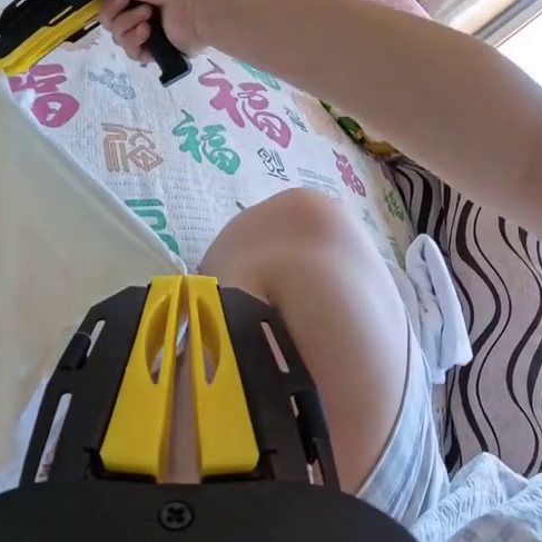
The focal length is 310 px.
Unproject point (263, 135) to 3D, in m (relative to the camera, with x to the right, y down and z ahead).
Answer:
(-0.005, -0.242, 0.535)

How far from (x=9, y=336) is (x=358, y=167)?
86.5 cm

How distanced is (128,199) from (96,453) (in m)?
0.28

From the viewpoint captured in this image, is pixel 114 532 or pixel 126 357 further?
pixel 126 357

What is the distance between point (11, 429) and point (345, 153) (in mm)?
879

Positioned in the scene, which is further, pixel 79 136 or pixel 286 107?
pixel 286 107

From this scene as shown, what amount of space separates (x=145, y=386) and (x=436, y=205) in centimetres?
106.6

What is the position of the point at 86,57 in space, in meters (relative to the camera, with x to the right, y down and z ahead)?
(-0.249, -0.322, 0.337)

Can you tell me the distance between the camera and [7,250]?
0.620 feet

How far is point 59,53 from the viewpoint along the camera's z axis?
1.006 feet

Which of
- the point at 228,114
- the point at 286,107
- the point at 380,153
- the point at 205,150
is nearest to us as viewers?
the point at 205,150

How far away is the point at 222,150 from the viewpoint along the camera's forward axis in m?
0.43

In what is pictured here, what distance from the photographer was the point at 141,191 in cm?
30.7

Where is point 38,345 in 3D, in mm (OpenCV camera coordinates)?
(-173, 59, 188)

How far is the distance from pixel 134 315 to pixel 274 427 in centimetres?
5.4

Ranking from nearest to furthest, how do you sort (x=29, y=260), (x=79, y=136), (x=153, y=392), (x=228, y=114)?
(x=153, y=392) < (x=29, y=260) < (x=79, y=136) < (x=228, y=114)

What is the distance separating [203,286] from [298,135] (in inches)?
24.28

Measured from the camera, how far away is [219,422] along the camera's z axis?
0.07m

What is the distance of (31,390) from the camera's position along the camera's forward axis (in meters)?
0.17

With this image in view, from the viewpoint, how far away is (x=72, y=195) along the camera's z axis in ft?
0.82

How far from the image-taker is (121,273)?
0.26 meters

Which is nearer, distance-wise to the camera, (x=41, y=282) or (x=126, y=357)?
(x=126, y=357)

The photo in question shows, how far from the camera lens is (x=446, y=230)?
837 mm
